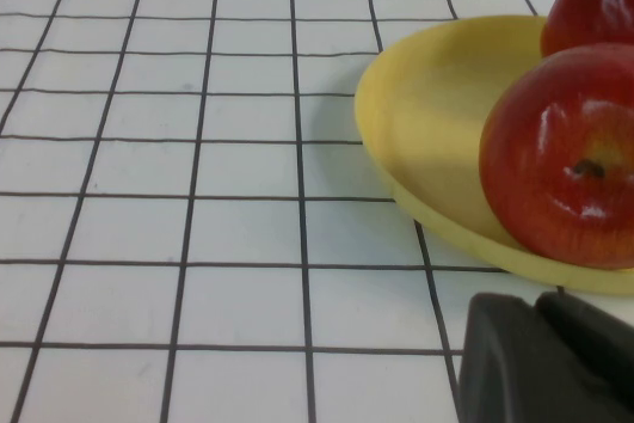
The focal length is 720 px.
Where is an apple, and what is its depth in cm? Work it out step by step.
Pixel: (562, 167)
Endpoints: (556, 54), (556, 259)
Size in the image = 259 - 54 = 205 px
True size ≈ 7.3 cm
Distance from the camera = focal length × true size / size in the image = 720 × 7.3 / 205 = 25.6 cm
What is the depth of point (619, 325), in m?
0.098
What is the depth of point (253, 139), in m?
0.349
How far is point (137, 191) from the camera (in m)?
0.323
